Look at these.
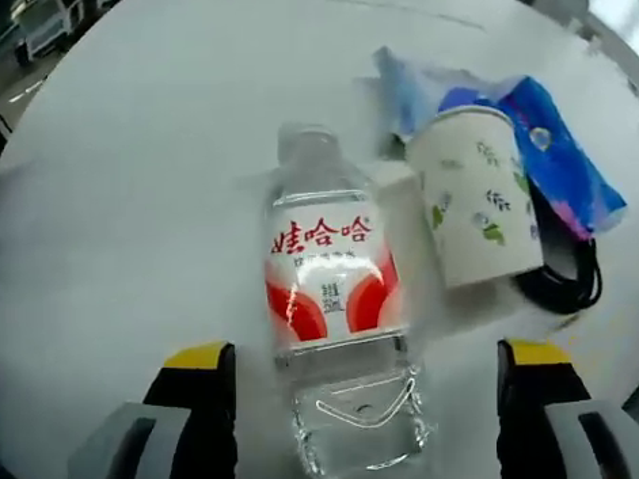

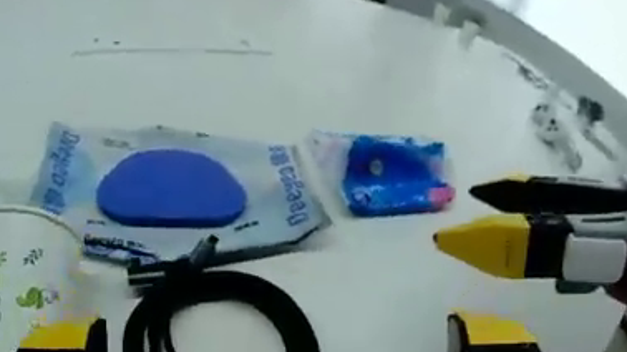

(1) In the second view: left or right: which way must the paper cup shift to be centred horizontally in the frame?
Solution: right
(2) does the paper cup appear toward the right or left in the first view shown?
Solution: right
